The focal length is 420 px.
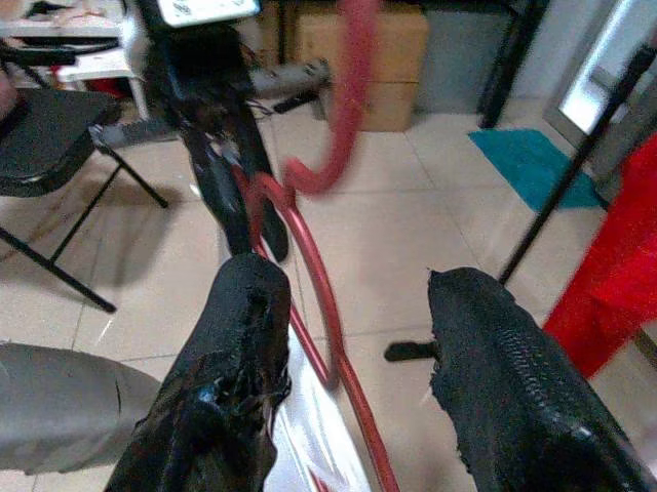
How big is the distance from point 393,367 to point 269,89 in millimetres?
848

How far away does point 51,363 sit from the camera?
0.302 m

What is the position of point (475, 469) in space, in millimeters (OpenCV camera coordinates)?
(26, 39, 70)

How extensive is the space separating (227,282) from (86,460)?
1.109 ft

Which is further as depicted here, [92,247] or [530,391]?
[92,247]

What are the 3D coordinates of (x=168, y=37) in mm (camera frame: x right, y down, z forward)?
(-64, -83, 168)

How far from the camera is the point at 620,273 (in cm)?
38.0

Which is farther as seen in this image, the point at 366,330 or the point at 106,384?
the point at 366,330

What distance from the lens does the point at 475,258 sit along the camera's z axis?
45.28 inches

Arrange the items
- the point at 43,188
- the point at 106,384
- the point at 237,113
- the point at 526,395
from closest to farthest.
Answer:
the point at 526,395
the point at 237,113
the point at 106,384
the point at 43,188

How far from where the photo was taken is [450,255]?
115.2cm

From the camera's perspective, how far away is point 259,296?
77 millimetres

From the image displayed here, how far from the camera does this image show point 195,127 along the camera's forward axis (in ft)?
0.633

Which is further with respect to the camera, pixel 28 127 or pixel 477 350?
pixel 28 127

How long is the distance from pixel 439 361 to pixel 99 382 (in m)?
0.326

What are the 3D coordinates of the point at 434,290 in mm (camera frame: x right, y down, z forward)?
(26, 12, 101)

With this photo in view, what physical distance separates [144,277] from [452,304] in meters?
1.079

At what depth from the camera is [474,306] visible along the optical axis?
0.080 m

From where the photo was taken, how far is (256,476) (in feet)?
0.224

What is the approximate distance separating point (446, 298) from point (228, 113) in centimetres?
14.0

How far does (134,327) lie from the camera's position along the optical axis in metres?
0.959

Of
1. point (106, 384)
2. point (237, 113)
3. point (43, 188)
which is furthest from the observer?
point (43, 188)

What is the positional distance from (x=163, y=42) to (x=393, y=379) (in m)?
0.885
